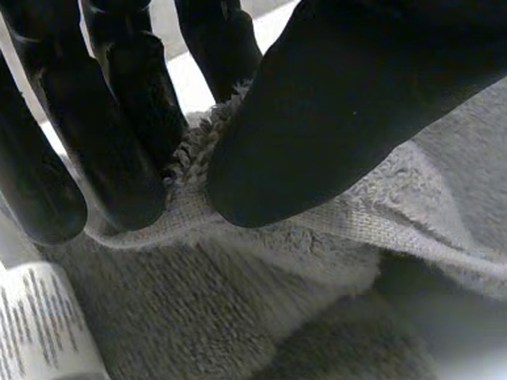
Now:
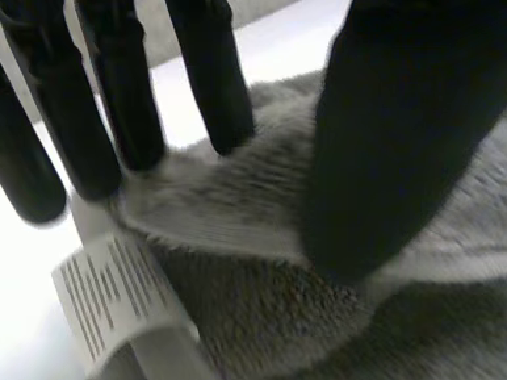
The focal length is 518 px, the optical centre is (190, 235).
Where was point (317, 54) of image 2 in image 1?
hidden
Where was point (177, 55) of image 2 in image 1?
hidden
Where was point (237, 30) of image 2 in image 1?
hidden
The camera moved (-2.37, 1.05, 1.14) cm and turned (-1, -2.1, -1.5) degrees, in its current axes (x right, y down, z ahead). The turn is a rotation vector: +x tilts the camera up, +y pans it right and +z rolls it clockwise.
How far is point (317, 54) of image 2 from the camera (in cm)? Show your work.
In image 1: hidden, so can't triangulate
Depth ≈ 51.7 cm
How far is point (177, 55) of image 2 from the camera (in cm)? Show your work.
In image 1: hidden, so can't triangulate
Depth ≈ 71.3 cm
